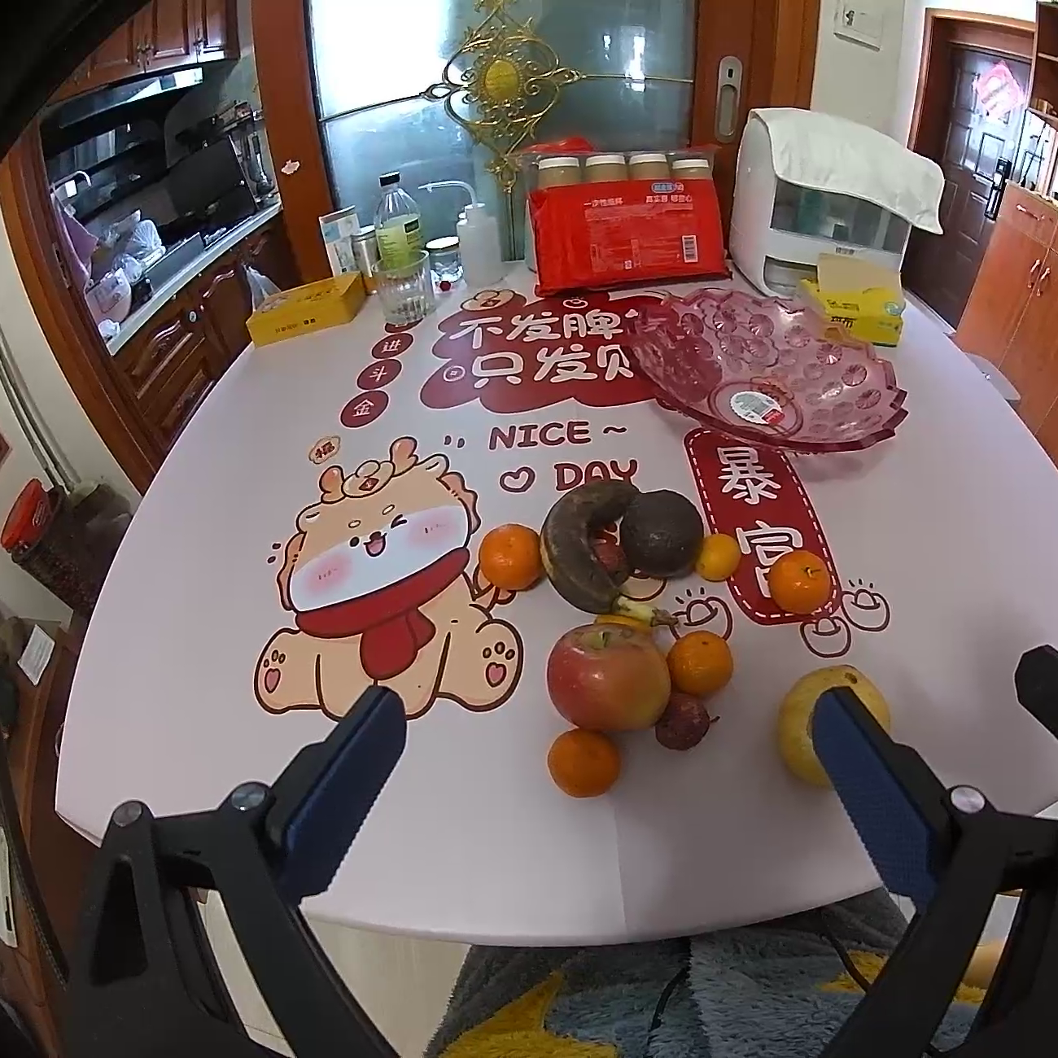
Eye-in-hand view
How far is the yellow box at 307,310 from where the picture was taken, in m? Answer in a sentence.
The yellow box at 307,310 lies at roughly 0.585 meters from the camera.
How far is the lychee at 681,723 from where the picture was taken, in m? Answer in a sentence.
The lychee at 681,723 lies at roughly 0.267 meters from the camera.
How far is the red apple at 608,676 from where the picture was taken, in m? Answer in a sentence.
The red apple at 608,676 lies at roughly 0.247 meters from the camera.
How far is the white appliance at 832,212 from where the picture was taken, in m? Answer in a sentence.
The white appliance at 832,212 lies at roughly 0.529 meters from the camera.
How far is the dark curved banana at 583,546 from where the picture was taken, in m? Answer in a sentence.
The dark curved banana at 583,546 lies at roughly 0.320 meters from the camera.
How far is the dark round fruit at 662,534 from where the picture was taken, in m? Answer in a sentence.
The dark round fruit at 662,534 lies at roughly 0.318 meters from the camera.
